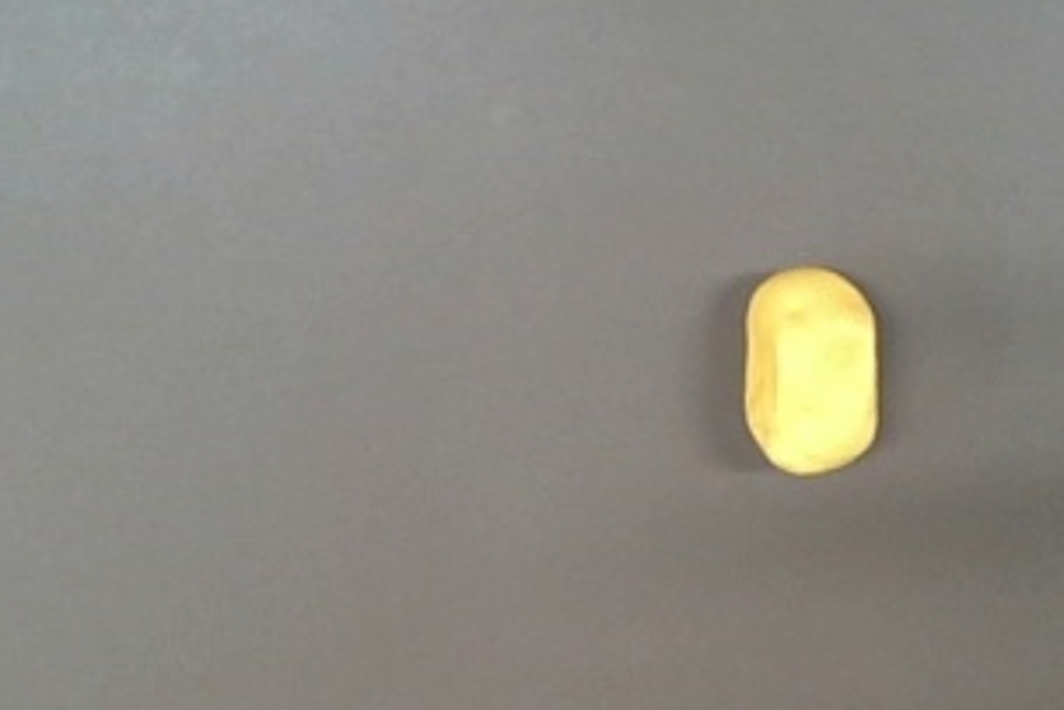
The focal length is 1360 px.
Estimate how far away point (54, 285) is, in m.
0.644
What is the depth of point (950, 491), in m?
0.657
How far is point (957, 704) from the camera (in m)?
0.683
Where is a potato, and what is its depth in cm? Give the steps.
Position in the image: (813, 372)
Edges: (812, 267), (812, 473)
Span in the image = 473 - 267 = 206 px
Real span ≈ 9.3 cm
Distance from the camera = focal length · real span / span in the image = 1360 · 9.3 / 206 = 61.4 cm
